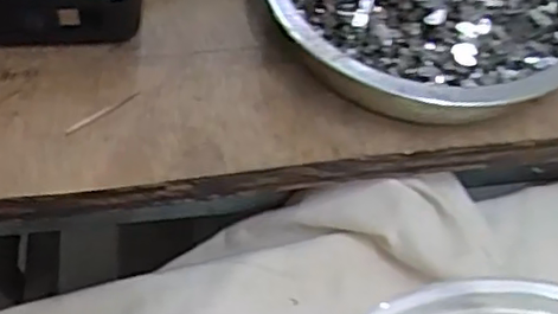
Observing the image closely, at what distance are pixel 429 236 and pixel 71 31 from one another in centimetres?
14.5

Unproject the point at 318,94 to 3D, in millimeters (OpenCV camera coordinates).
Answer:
(14, -22, 260)

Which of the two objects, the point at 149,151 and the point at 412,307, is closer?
the point at 412,307

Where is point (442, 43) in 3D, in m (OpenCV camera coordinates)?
(0.053, -0.037, 0.240)

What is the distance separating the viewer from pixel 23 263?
30.3cm

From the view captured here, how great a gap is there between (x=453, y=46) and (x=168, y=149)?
0.10m

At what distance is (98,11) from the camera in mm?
256

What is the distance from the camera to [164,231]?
1.012 feet

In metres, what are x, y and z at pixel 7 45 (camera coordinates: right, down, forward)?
(-0.098, -0.040, 0.264)

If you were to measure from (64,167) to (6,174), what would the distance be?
0.061 feet

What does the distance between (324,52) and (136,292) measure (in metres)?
0.10

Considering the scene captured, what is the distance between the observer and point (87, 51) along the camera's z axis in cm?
26.7

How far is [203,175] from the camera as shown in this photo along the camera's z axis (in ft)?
0.79

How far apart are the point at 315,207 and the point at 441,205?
0.148 feet

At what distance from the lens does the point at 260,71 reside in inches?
10.46

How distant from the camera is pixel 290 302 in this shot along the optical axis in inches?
9.91

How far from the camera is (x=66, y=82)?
0.851 ft

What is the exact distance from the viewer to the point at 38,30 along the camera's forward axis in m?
0.26

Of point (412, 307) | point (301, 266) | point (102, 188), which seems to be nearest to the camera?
point (412, 307)

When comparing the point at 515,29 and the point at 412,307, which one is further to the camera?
the point at 515,29

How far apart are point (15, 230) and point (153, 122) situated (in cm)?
8.2

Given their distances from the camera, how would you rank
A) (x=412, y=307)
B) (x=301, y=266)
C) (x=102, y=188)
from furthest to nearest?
(x=301, y=266) > (x=102, y=188) > (x=412, y=307)

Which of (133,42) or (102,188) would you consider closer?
(102,188)
